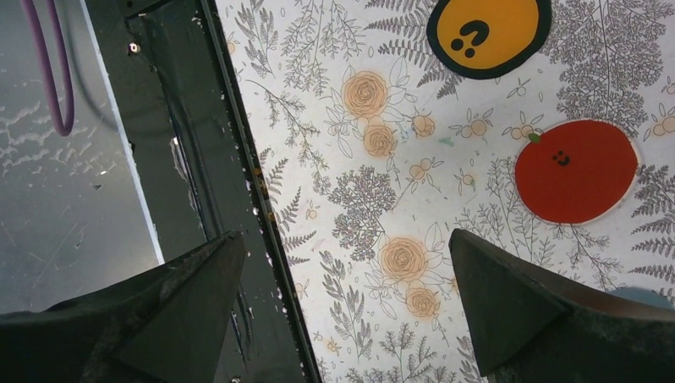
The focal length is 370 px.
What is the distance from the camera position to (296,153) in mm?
339

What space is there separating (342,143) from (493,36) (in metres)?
0.148

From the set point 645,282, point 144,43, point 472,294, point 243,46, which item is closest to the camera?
point 472,294

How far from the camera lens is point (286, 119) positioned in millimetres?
339

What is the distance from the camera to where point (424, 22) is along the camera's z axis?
29.7 cm

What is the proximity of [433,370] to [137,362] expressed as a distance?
30.5cm

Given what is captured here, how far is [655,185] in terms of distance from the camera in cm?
26.3

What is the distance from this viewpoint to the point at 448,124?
30.0cm

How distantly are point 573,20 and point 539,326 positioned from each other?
0.916 feet

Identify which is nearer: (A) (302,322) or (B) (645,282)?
(B) (645,282)

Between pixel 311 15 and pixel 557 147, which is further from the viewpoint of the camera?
pixel 311 15

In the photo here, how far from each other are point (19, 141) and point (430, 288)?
483mm

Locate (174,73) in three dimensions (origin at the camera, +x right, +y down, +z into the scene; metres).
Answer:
(-0.160, -0.116, 0.364)

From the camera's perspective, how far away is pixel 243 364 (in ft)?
1.229

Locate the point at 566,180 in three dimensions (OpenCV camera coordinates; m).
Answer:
(0.179, -0.008, 0.279)

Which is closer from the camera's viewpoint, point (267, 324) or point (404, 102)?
point (404, 102)

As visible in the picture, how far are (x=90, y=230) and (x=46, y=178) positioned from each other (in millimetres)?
80

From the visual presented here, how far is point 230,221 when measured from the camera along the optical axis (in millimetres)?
365

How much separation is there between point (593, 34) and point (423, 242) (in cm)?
20.5

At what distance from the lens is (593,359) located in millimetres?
61

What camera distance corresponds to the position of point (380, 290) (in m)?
0.330

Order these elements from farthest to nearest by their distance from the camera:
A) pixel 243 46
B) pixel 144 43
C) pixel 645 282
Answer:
pixel 144 43
pixel 243 46
pixel 645 282

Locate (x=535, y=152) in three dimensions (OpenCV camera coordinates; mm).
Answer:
(157, -31, 283)
